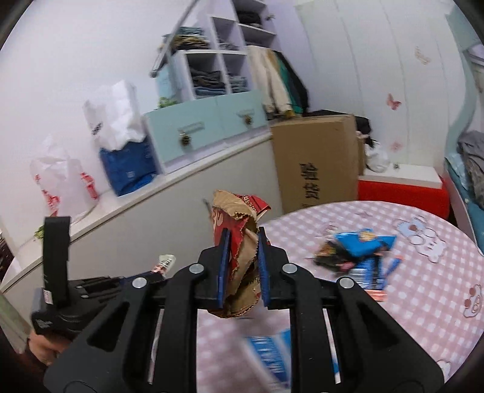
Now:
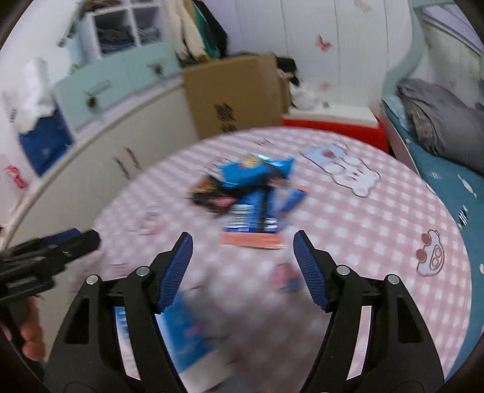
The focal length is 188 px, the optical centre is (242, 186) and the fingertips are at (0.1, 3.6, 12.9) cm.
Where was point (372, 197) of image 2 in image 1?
[441, 263]
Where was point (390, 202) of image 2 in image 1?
[452, 266]
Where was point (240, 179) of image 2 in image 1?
[361, 249]
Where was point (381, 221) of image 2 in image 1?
[445, 281]
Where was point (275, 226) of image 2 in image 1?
[381, 285]
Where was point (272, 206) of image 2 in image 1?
[380, 271]
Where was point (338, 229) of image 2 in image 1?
[419, 287]
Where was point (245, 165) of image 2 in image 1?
[364, 238]
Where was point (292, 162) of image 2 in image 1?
[393, 237]
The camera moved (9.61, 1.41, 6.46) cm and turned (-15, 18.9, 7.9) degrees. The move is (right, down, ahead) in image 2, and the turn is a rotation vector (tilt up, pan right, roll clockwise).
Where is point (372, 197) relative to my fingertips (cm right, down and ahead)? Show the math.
In image 1: (441, 263)
Lens distortion: too large to triangulate
Estimated depth ~ 19.7 cm
Right of the camera ~ 16.5 cm
Down from the camera ~ 1.4 cm
Offset = (right, down, depth) - fingertips = (16.5, 1.4, 19.7) - (0.1, 3.6, 12.9) = (16.4, -2.2, 6.8) cm
Is that point where the fingertips would close? no
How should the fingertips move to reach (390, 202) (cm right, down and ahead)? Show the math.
In image 1: (452, 266)
Lens distortion: too large to triangulate
Estimated depth ~ 18.3 cm
Right of the camera ~ 18.7 cm
Down from the camera ~ 2.1 cm
Offset = (right, down, depth) - fingertips = (18.7, 2.1, 18.3) - (0.1, 3.6, 12.9) = (18.6, -1.5, 5.4) cm
Is that point where the fingertips would close? no
